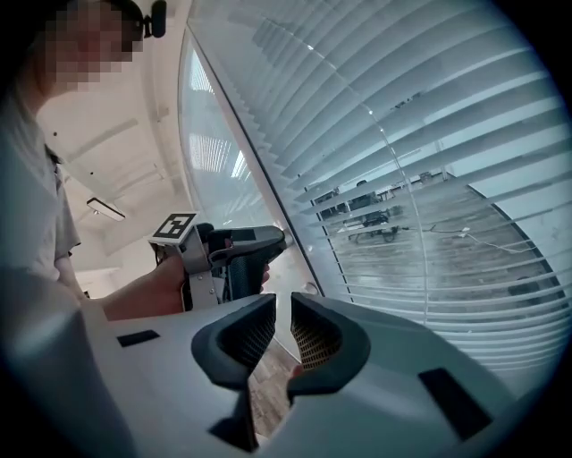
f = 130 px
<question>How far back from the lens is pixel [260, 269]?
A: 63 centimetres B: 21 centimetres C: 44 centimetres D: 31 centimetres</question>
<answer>B</answer>
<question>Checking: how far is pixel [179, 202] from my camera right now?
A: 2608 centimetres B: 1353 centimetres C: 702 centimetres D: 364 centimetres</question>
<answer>D</answer>
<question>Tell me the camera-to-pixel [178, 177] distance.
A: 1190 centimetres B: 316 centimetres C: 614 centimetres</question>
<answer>B</answer>
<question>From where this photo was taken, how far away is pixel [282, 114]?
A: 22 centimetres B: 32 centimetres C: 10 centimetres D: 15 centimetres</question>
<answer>D</answer>
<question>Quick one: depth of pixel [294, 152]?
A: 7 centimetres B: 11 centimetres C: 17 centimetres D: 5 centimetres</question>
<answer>C</answer>
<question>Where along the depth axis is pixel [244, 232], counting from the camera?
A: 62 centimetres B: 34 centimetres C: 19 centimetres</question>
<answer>C</answer>
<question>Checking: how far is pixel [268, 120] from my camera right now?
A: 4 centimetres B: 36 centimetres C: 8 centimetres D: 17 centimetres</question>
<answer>D</answer>
